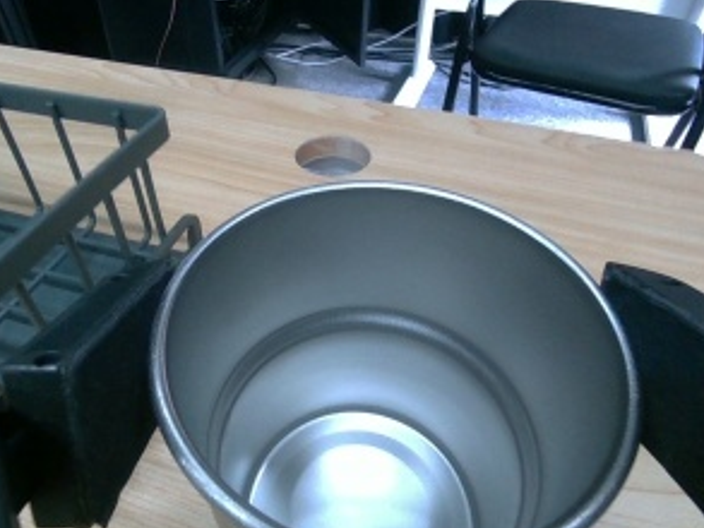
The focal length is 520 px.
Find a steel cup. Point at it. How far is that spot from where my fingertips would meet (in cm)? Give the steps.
Where the fingertips would meet: at (372, 296), depth ~ 11.2 cm
Steel cup: at (395, 375), depth ~ 12.9 cm
Forward = object depth - fingertip depth = 12.9 - 11.2 = 1.7 cm
Right of the fingertips ~ 0.7 cm
Down from the fingertips ~ 2.1 cm
Straight-line distance = sqrt(forward**2 + right**2 + down**2) = sqrt(1.7**2 + 0.7**2 + 2.1**2) = 2.8 cm
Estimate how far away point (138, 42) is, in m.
1.519
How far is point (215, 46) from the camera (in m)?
1.553
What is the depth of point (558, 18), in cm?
100.0
